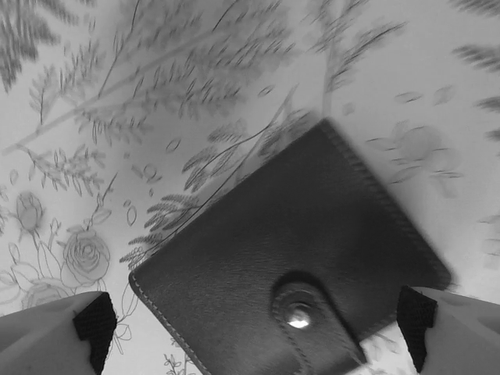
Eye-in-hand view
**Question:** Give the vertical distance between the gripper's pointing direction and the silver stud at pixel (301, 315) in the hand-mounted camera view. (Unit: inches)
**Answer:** down: 0.7 inches

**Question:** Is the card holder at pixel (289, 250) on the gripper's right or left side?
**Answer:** right

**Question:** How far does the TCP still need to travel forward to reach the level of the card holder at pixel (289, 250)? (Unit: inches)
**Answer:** 1.0 inches

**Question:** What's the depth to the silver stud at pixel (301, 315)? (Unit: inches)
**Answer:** 4.4 inches

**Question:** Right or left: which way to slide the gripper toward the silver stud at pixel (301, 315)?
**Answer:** right

